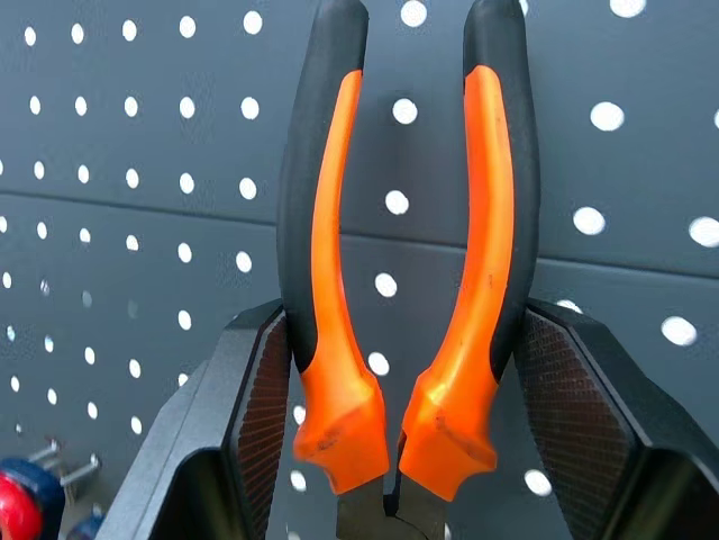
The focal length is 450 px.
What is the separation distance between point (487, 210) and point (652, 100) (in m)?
0.06

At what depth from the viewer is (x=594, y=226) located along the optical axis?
109mm

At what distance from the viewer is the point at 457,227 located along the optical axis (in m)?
0.12

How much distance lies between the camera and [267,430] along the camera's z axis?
0.241ft

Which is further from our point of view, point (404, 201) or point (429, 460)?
point (404, 201)

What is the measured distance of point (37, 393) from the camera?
0.635 ft

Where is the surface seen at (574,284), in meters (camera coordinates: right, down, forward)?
(0.056, 0.003, 0.112)

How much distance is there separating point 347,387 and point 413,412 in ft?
0.04

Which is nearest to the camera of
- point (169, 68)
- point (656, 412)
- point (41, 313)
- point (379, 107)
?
point (656, 412)

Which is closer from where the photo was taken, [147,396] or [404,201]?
[404,201]

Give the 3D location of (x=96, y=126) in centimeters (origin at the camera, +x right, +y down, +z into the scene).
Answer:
(-9.7, -5.4, 16.5)

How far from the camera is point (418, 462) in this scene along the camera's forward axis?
82 millimetres

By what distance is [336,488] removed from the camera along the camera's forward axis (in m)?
0.09

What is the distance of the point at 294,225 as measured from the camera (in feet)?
0.27

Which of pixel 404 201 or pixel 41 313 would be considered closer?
pixel 404 201

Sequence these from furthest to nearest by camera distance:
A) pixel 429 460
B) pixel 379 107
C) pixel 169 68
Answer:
1. pixel 169 68
2. pixel 379 107
3. pixel 429 460

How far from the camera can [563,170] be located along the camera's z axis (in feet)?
0.36

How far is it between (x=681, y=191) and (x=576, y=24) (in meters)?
0.05

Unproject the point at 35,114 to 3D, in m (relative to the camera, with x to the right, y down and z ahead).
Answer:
(-0.129, -0.063, 0.178)

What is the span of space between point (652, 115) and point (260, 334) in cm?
10.1

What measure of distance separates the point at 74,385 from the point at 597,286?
0.645 ft

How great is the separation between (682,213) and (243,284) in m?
0.12

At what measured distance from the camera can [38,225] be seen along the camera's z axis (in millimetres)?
184
